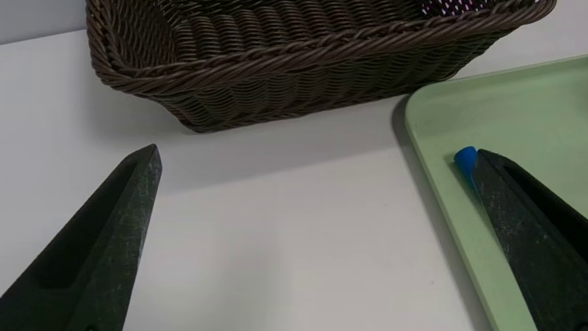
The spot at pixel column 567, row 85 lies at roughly 35.0 cm from the camera.
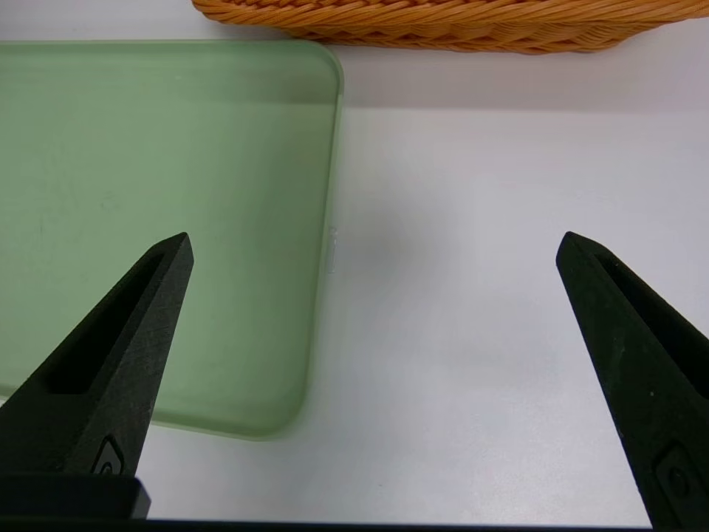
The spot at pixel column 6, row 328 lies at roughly 33.8 cm from the camera.
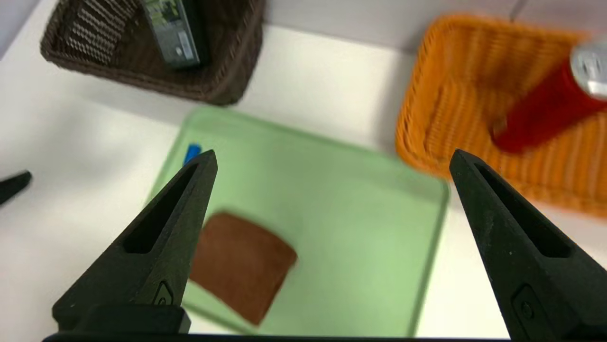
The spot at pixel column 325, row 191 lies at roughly 40.9 cm from the camera.
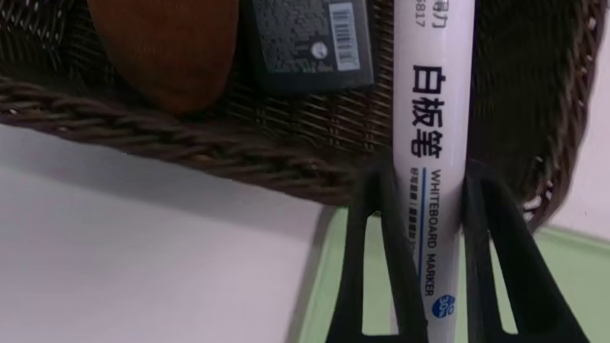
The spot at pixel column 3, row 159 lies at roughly 31.6 cm from the camera.
